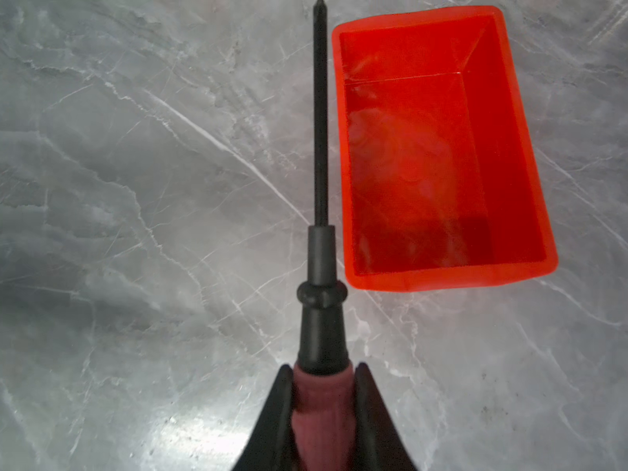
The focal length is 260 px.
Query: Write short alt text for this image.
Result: Gripper holding a tool beside an open red bin
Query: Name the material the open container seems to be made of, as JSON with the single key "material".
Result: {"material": "plastic"}
Query: Is the spot at pixel [101, 281] in excess of 10 centimeters from the lens? Return a boolean.
Result: true
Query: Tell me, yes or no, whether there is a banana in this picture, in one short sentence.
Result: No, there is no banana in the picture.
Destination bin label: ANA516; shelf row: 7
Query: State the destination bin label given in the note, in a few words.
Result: ANA516
